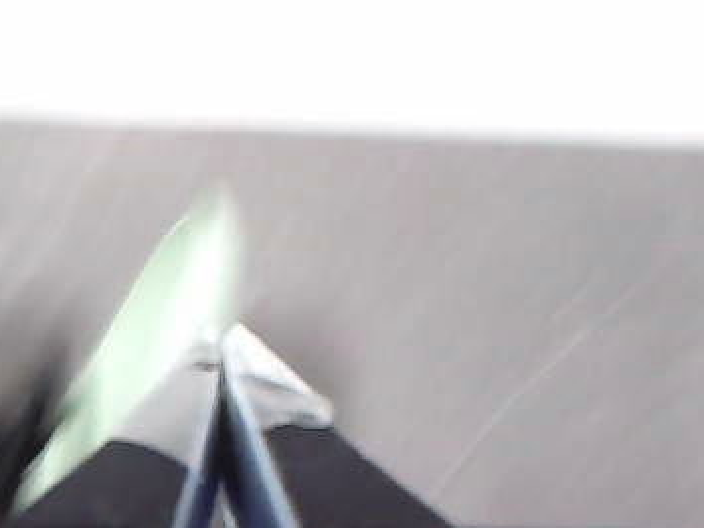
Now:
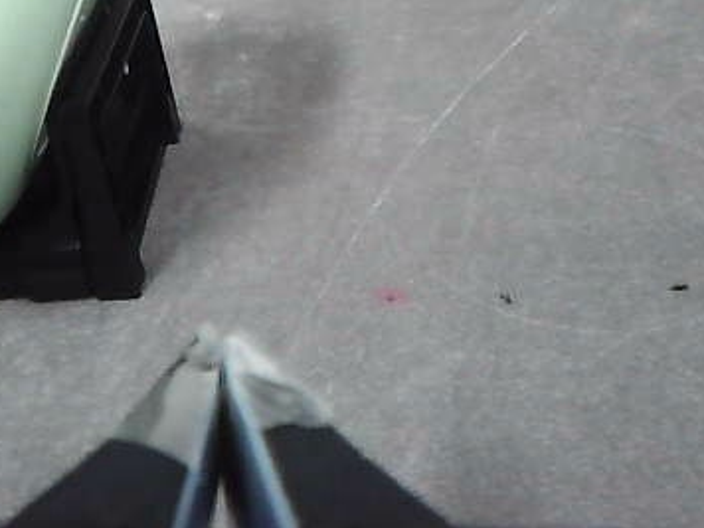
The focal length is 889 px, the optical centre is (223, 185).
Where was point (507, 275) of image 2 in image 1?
out of view
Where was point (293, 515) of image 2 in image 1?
on the gripper
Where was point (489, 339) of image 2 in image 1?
out of view
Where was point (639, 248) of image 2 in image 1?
out of view
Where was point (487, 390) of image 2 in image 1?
out of view
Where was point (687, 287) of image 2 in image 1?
out of view
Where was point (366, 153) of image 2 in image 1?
hidden
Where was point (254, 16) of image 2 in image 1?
[282, 315]
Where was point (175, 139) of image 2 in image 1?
hidden
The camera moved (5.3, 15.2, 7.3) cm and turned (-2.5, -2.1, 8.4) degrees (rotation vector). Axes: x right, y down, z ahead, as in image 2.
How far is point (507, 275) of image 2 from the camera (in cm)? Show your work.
Match in image 1: out of view, so can't triangulate
Depth ~ 30.7 cm
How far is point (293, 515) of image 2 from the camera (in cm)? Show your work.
Match in image 1: it moves with the camera, so can't triangulate
Depth ~ 8.1 cm
